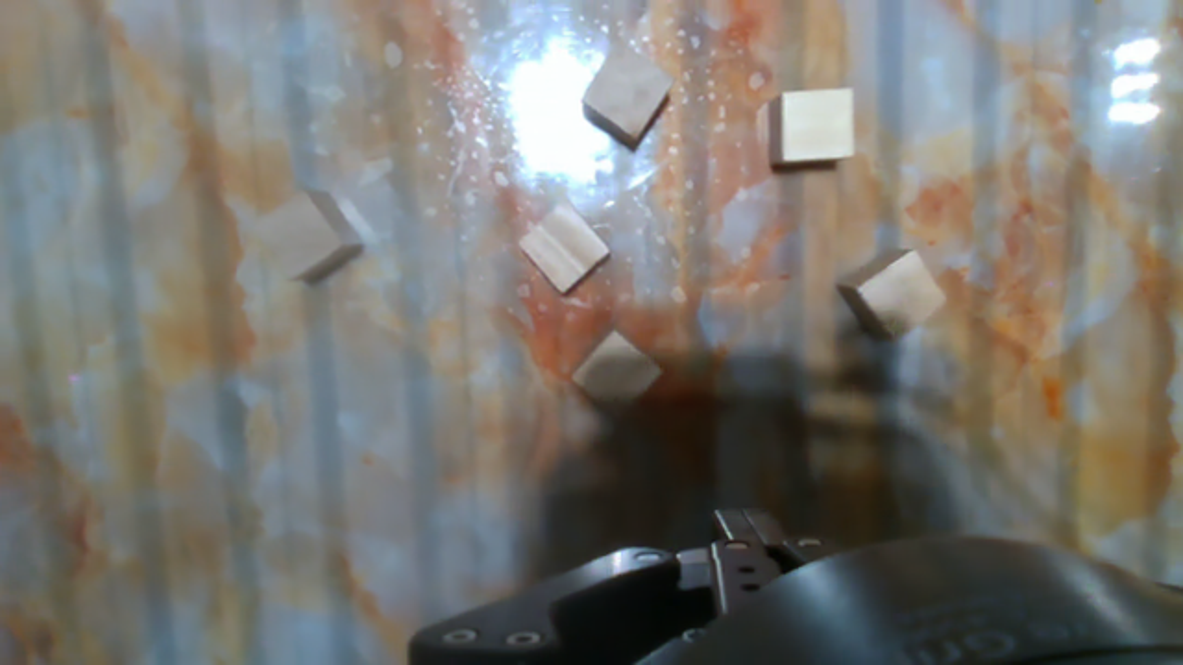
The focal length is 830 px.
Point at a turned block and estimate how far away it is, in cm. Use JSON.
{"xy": [631, 85], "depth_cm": 35.7}
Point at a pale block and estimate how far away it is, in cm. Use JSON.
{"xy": [810, 113], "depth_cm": 36.0}
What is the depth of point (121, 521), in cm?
41.0
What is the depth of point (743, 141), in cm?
39.1
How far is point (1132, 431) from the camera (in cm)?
41.2
